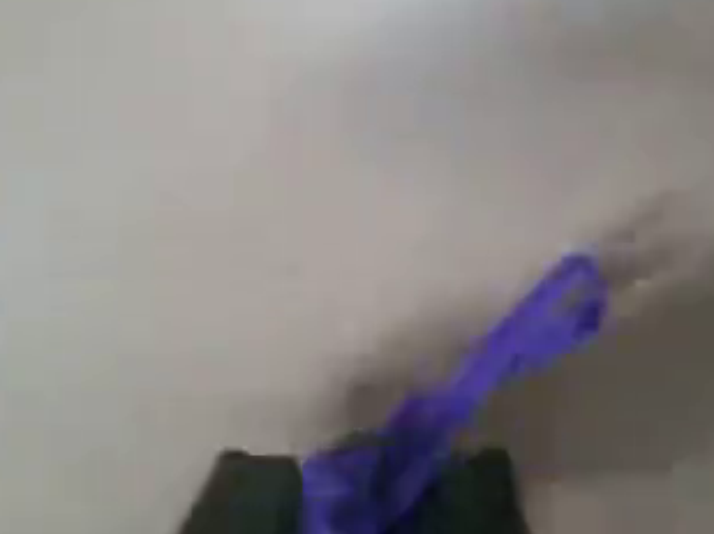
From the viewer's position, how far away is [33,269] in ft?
0.697

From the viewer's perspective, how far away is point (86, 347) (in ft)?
0.705

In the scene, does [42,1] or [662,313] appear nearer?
[662,313]

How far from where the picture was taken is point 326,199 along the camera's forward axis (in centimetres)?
18.2

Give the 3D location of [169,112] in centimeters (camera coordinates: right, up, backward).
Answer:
(-3.9, 3.2, -18.7)

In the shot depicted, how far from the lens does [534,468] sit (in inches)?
7.39

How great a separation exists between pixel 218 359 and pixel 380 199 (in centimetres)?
5.5

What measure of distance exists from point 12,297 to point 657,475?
15.1cm

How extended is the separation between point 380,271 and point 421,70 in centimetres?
4.2

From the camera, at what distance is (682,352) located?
16.9 centimetres

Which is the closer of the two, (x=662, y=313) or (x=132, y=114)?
(x=662, y=313)

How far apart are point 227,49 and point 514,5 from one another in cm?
5.8

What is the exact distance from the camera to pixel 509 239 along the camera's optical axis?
0.173 m

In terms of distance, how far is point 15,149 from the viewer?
0.203 m

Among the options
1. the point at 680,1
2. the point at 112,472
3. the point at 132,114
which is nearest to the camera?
the point at 680,1

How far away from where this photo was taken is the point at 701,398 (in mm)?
171

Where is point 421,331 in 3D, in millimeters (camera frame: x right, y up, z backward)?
(14, -13, -185)

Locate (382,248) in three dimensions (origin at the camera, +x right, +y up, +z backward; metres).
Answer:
(0.005, 0.004, -0.182)

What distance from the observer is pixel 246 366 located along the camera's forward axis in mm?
202

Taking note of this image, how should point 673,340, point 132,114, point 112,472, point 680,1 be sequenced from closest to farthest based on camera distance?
1. point 680,1
2. point 673,340
3. point 132,114
4. point 112,472

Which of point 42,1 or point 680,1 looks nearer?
point 680,1

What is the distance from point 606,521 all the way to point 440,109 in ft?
0.303

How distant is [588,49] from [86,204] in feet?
0.372
